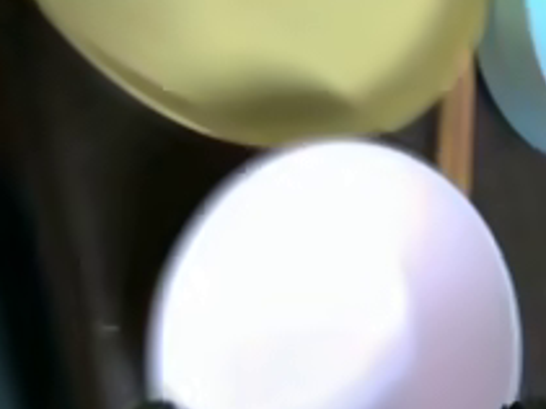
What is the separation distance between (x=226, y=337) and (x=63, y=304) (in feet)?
0.160

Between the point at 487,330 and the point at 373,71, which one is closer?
the point at 487,330

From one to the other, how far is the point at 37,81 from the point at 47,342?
7.7 cm

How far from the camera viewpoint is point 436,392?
10.72 inches

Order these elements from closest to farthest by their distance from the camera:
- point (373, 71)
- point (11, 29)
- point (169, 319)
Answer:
point (169, 319) → point (11, 29) → point (373, 71)

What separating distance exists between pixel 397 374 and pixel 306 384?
0.032 metres

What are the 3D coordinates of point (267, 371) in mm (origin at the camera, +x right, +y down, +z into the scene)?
(-1, 50, 260)

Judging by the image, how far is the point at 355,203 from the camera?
271 mm

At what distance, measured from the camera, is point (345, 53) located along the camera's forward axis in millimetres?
299

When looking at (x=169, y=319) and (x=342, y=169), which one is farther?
(x=342, y=169)

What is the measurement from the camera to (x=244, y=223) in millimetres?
263

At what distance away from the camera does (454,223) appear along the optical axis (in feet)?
0.878

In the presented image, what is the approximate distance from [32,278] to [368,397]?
110mm

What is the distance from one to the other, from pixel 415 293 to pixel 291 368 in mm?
49

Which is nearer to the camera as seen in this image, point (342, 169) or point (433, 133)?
point (342, 169)

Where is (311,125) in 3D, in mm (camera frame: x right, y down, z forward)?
(14, -27, 284)

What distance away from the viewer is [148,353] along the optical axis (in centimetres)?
26.2

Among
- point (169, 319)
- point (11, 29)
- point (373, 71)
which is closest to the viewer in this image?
point (169, 319)

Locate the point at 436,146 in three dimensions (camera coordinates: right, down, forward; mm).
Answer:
(61, -22, 311)

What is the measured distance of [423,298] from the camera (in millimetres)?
278

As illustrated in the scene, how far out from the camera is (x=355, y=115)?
290mm

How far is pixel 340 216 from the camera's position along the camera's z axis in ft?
0.900

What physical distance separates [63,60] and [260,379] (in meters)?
0.114
